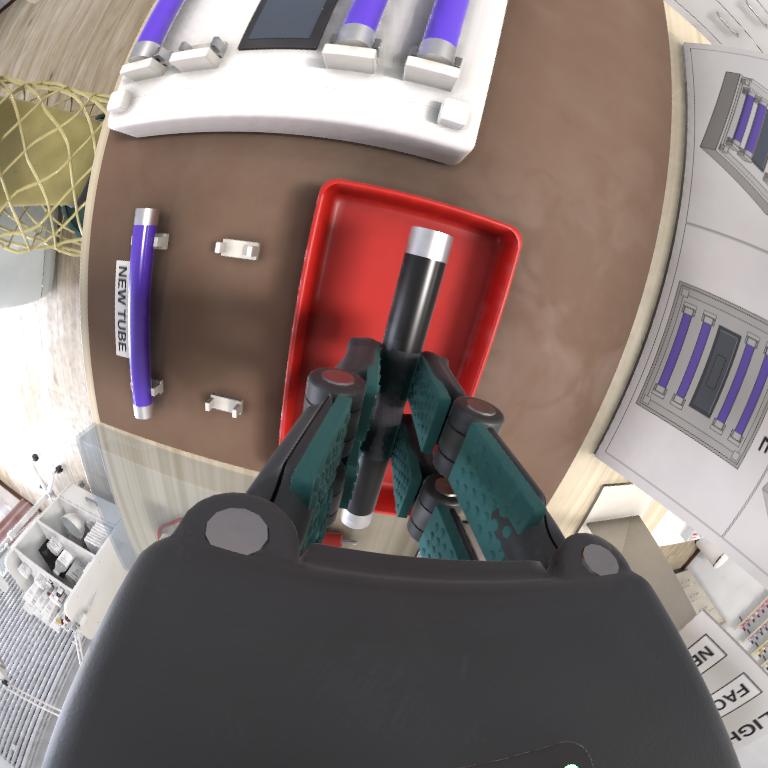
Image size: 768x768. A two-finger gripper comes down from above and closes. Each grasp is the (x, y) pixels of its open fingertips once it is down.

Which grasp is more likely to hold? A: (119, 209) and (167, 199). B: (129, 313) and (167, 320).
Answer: B

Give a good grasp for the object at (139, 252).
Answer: [[119, 326], [180, 314]]

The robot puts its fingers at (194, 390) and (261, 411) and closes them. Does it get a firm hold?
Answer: Yes

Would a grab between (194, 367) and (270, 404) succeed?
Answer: No

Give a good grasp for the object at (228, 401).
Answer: [[213, 421], [242, 382]]

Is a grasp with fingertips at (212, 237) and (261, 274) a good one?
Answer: Yes

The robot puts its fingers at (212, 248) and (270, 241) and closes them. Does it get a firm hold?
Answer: Yes

